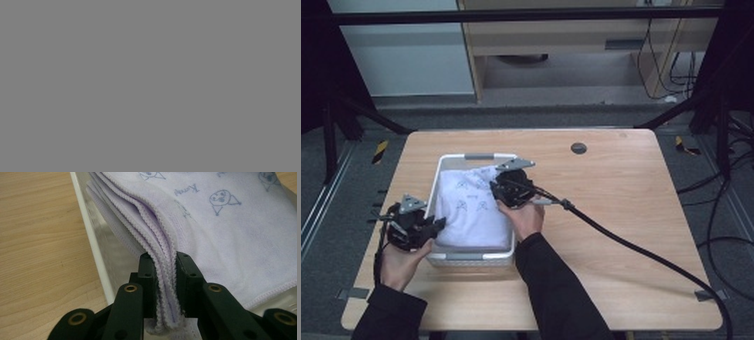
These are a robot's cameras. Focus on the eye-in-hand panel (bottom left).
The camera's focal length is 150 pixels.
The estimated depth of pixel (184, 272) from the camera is 7.9 centimetres.
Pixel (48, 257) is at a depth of 20.9 centimetres.
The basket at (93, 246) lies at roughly 11.2 centimetres from the camera.
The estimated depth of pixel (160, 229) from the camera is 10.3 centimetres.
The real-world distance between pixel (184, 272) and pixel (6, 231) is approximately 28.3 centimetres.
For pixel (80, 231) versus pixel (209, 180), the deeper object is pixel (80, 231).
